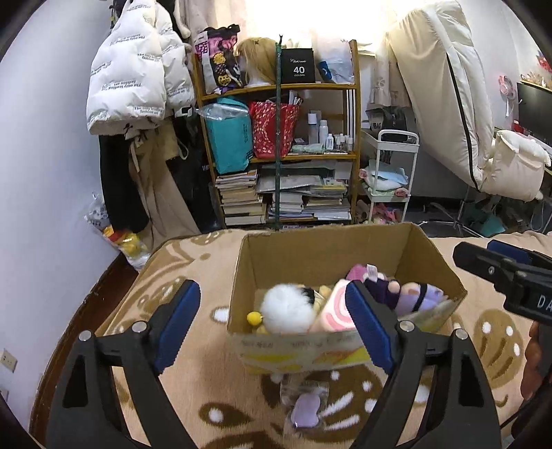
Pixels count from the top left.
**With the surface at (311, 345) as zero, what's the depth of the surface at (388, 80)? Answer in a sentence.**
Taking the surface at (311, 345) as the reference, the surface at (388, 80) is farther away by 61.1 centimetres.

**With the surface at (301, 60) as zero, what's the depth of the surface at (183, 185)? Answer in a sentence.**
Taking the surface at (301, 60) as the reference, the surface at (183, 185) is farther away by 31.0 centimetres.

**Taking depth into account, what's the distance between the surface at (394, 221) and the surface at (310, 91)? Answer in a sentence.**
The surface at (394, 221) and the surface at (310, 91) are 81.5 centimetres apart.

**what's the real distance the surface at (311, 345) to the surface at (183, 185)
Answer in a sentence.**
The surface at (311, 345) and the surface at (183, 185) are 100.6 centimetres apart.

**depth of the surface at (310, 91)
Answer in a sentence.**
From the lens, the surface at (310, 91) is about 96.5 centimetres away.

